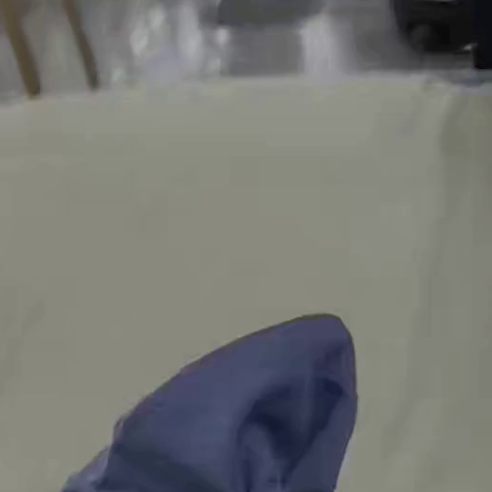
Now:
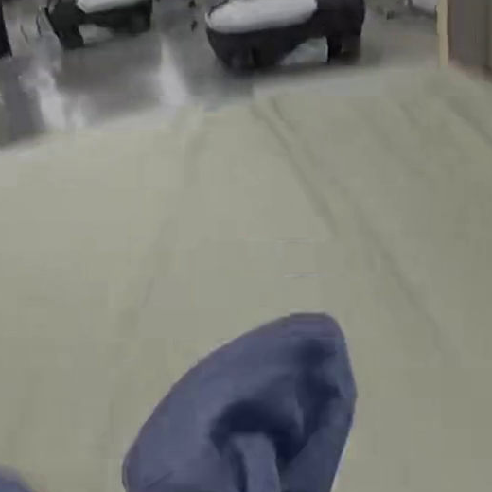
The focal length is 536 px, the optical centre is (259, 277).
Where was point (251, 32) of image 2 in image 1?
[450, 4]
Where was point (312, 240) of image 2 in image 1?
out of view
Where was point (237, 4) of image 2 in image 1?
out of view
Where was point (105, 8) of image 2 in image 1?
out of view
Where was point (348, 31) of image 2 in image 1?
out of view
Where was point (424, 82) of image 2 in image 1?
out of view
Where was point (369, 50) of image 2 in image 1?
out of view
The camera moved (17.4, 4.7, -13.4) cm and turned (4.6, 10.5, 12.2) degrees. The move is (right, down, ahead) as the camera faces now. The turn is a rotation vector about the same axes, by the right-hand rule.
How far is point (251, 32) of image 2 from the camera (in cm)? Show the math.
Same point in image 1: (450, 4)
Lens distortion: too large to triangulate
Depth ≈ 214.8 cm
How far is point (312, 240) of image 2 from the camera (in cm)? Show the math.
Same point in image 1: out of view, so can't triangulate
Depth ≈ 54.3 cm
